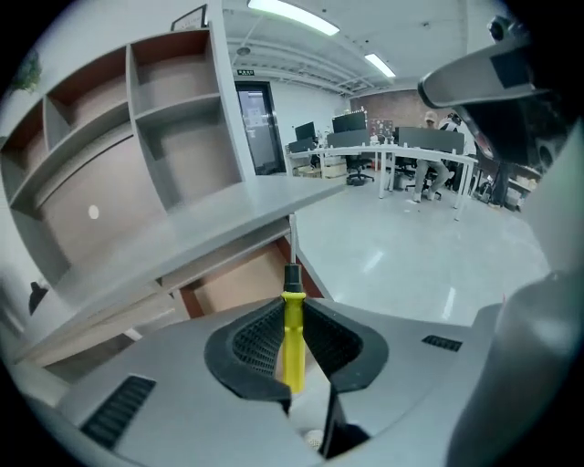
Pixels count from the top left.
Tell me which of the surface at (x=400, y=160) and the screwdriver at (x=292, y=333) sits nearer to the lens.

The screwdriver at (x=292, y=333)

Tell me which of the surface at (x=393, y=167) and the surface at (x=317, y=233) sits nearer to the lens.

The surface at (x=317, y=233)

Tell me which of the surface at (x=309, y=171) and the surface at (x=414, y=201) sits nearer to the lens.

The surface at (x=414, y=201)

